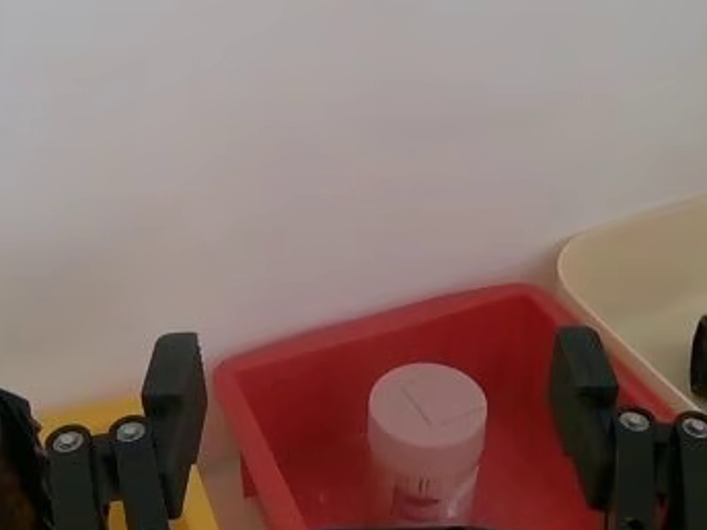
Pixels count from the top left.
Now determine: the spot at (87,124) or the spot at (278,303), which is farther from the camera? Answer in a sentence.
Of the pair the spot at (87,124) and the spot at (278,303), the one farther out is the spot at (278,303).
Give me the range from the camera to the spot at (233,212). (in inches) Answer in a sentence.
The range from the camera to the spot at (233,212) is 13.8 inches.
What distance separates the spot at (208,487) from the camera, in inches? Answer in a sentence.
Seen from the camera, the spot at (208,487) lies at a depth of 15.7 inches.
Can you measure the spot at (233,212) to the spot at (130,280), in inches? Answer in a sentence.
The vector from the spot at (233,212) to the spot at (130,280) has a length of 2.0 inches.
